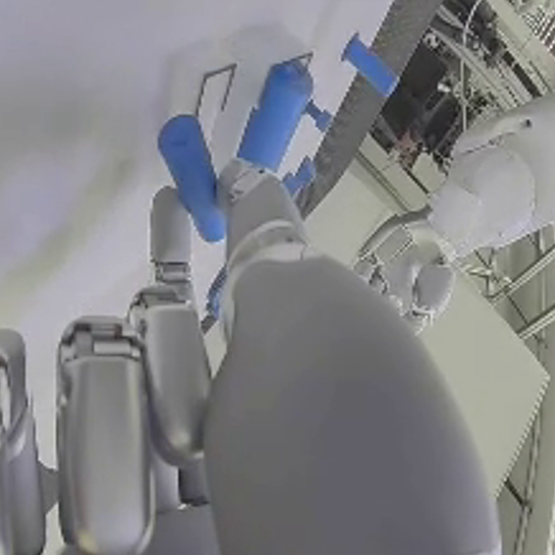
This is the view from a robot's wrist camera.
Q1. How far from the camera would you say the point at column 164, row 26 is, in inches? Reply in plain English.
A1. From the viewpoint of this photo, the point at column 164, row 26 is 3.8 in away.

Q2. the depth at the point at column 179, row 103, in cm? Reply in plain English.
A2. The point at column 179, row 103 sits 12.5 cm from the camera.

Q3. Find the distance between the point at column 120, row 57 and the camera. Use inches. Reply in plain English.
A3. In this image, the depth of the point at column 120, row 57 is roughly 3.5 in.

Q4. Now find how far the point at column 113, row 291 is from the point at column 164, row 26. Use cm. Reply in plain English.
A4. The point at column 113, row 291 lies at a distance from the point at column 164, row 26 of about 11.8 cm.

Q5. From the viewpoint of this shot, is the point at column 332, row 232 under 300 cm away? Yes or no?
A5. Yes

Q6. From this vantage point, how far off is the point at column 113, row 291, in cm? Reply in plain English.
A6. Looking through the camera, the point at column 113, row 291 is about 17.2 cm away.

